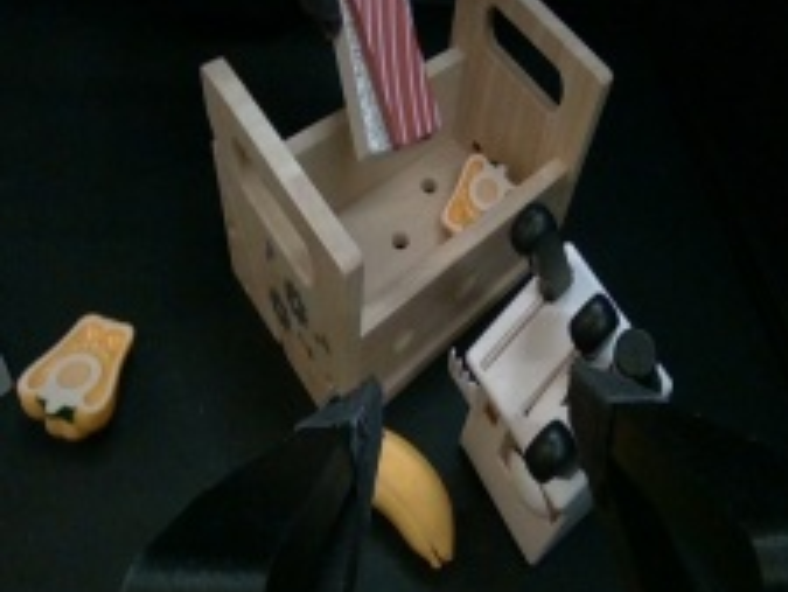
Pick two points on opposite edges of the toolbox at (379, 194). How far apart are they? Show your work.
Actual size ≈ 26.0 cm
Endpoints: (233, 260), (607, 93)
Size in the image = √((607 - 233)² + (260 - 93)²) = 410 px
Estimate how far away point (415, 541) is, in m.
0.311
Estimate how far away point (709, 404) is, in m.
0.407
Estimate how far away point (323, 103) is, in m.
0.490
